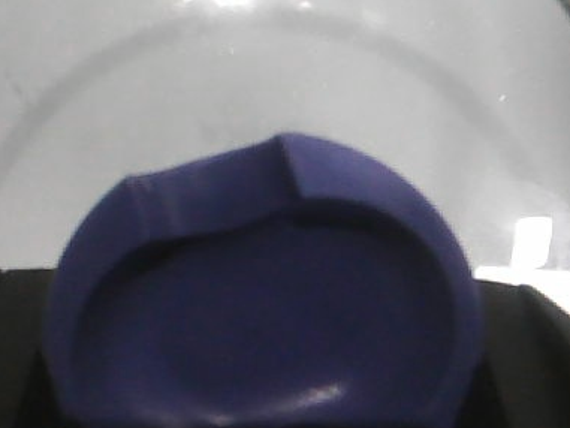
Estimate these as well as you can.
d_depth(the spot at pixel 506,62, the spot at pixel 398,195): 11.7 cm
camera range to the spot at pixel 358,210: 8.1 cm
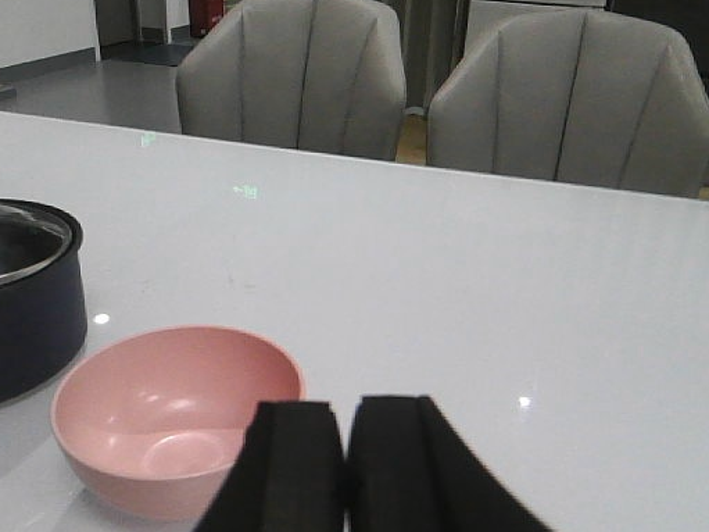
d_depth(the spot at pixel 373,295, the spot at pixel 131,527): 23.9 cm
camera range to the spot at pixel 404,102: 126.3 cm
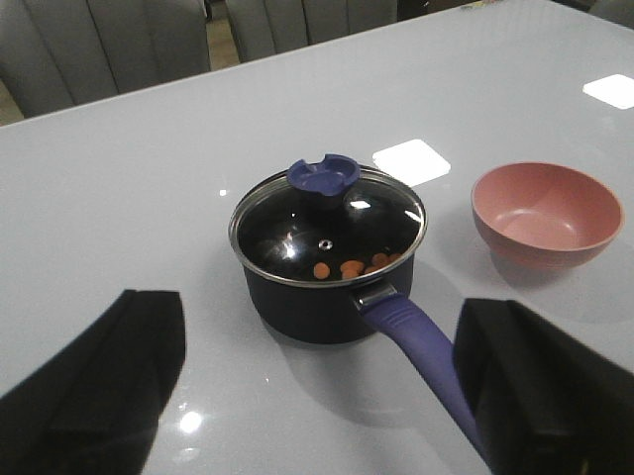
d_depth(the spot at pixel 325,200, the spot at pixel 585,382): 31.0 cm
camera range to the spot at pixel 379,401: 39.1 cm
